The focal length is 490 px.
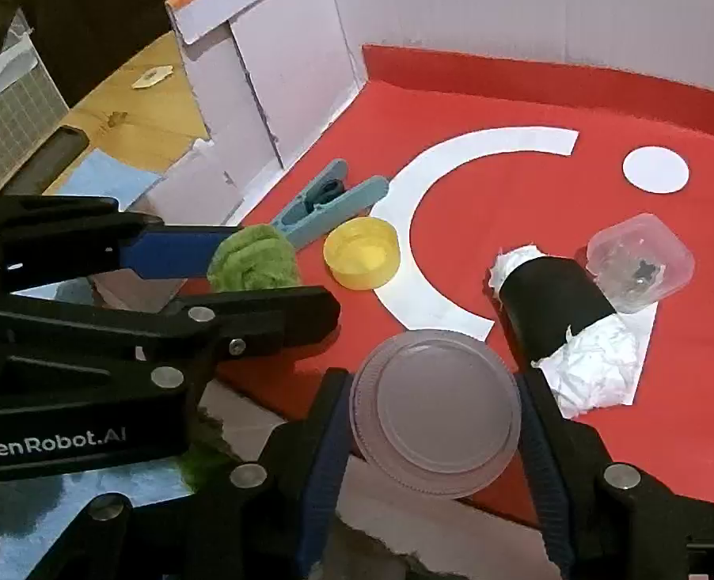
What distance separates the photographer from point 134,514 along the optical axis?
0.243ft

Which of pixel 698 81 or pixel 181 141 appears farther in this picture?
pixel 181 141

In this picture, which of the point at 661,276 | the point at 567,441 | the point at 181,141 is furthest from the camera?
the point at 181,141

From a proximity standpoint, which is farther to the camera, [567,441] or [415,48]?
[415,48]

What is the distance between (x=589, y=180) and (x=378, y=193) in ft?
0.308

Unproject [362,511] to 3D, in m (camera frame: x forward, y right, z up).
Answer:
(0.103, 0.000, -0.050)

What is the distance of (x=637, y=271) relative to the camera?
0.149 m

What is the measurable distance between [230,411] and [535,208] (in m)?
0.142

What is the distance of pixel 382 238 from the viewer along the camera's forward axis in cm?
18.9

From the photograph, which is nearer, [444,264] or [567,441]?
[567,441]

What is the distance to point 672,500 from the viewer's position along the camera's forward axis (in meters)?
0.063

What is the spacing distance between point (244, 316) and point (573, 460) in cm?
8.8

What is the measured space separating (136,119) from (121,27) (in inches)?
39.09

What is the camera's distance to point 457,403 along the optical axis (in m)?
0.114

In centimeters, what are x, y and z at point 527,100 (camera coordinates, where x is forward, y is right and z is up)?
(23.1, 8.7, 10.0)

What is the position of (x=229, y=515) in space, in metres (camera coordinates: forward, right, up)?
(0.070, -0.021, -0.036)

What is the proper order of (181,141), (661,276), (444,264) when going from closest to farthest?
(661,276), (444,264), (181,141)

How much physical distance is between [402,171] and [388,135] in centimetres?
3.2

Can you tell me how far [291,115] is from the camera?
9.81 inches

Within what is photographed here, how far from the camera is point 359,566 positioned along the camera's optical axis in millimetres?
114

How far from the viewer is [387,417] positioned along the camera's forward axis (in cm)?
11.5

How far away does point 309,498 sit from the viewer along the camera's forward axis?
0.079 metres

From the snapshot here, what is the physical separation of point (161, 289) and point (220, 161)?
0.219 ft
